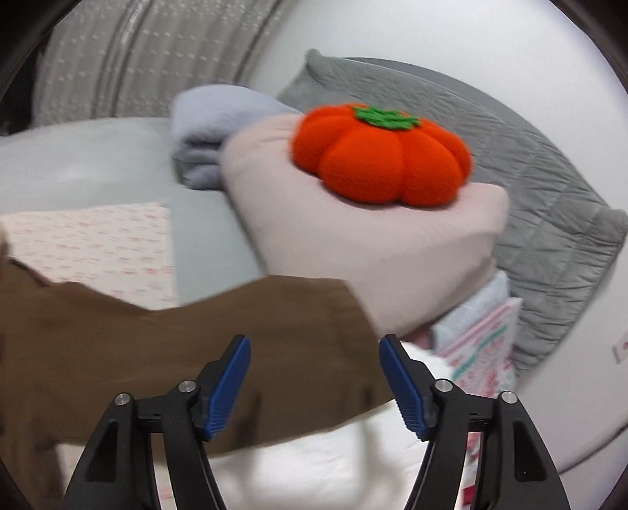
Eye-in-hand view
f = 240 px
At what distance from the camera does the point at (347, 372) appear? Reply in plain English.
About 6.8 inches from the camera.

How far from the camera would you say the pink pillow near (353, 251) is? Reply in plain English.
It's roughly 12.1 inches from the lens.

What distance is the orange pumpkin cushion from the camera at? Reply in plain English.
13.0 inches.

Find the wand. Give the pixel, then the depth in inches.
I can't find the wand in this picture.

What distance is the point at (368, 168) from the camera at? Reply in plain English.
Close to 12.9 inches.

